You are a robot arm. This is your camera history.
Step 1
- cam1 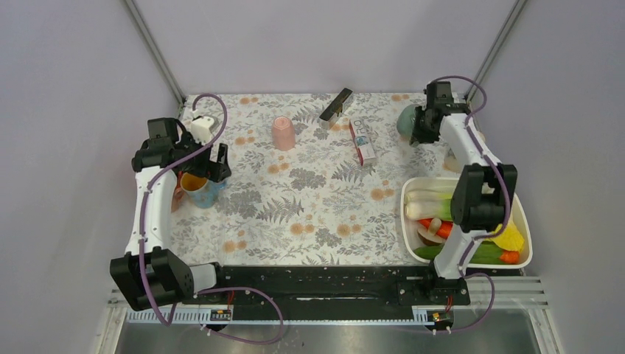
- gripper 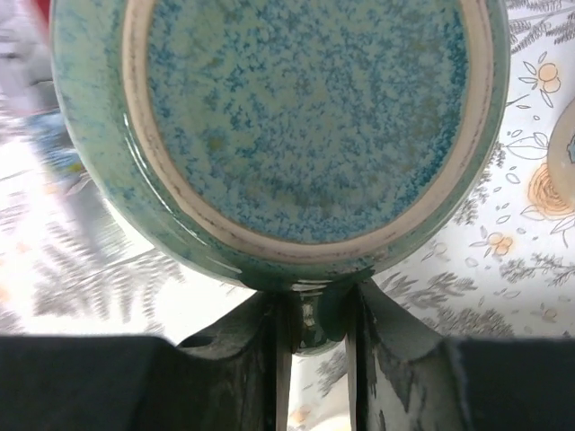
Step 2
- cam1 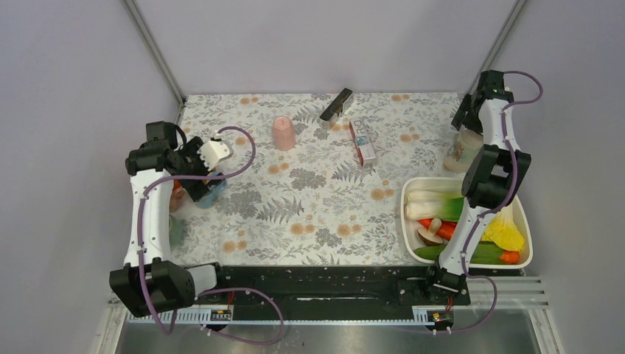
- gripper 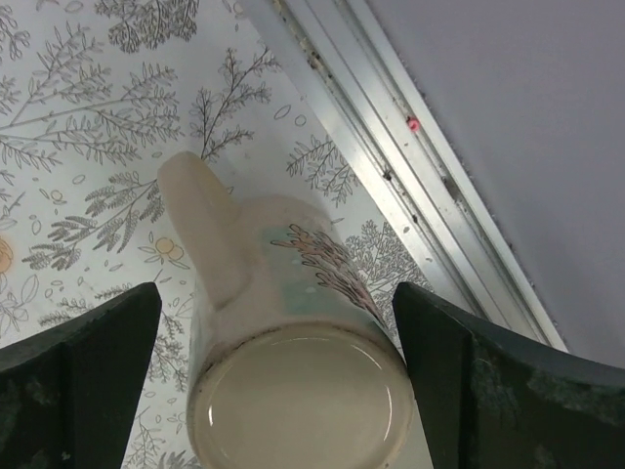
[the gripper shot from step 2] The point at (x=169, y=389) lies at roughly 27.8 centimetres from the camera.
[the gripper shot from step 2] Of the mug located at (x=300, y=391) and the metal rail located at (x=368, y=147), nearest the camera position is the mug.
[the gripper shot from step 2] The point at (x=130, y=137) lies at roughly 23.0 centimetres from the camera.
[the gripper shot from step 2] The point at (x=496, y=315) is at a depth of 30.4 centimetres.
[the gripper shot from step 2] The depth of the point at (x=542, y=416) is 6.8 centimetres.
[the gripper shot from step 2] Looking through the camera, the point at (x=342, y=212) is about 26.3 centimetres away.
